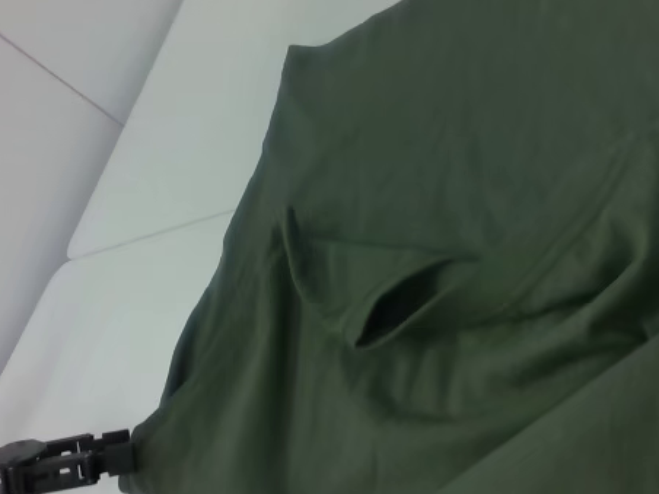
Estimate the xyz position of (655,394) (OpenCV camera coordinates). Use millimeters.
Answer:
(128, 58, 349)

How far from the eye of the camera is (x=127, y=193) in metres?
0.93

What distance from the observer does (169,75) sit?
103.4cm

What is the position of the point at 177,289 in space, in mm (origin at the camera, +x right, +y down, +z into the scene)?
(-125, 35, 725)

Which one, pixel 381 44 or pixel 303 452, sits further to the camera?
pixel 381 44

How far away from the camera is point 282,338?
55.6 centimetres

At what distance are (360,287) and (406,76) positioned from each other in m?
0.17

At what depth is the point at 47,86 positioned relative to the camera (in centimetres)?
102.2

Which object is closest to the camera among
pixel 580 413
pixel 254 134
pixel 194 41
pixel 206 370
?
pixel 580 413

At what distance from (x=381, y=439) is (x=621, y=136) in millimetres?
192

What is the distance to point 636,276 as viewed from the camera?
381mm

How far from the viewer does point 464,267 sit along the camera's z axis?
1.539ft

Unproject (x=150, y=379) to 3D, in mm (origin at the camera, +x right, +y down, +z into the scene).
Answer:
(-137, 102, 673)

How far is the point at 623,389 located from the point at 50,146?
808 mm

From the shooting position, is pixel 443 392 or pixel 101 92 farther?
pixel 101 92

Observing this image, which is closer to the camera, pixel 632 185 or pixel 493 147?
pixel 632 185

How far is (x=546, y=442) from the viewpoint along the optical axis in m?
0.37

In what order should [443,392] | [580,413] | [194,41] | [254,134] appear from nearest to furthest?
[580,413] < [443,392] < [254,134] < [194,41]

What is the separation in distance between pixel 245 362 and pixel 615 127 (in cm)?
27.1

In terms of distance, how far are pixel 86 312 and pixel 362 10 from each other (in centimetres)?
38.0

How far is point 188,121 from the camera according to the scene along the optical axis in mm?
905

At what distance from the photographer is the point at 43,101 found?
101.7 cm

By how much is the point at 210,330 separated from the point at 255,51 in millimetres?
349
